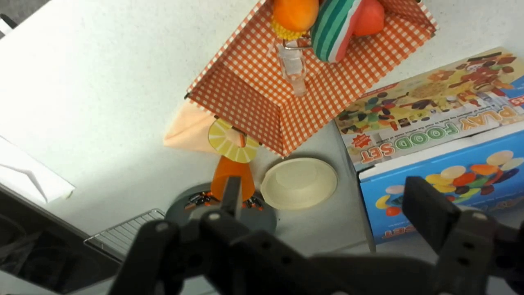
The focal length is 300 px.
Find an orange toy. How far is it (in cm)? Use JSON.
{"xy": [295, 12], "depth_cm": 35.5}
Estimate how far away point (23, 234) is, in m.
0.720
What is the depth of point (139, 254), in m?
0.094
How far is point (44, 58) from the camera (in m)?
0.452
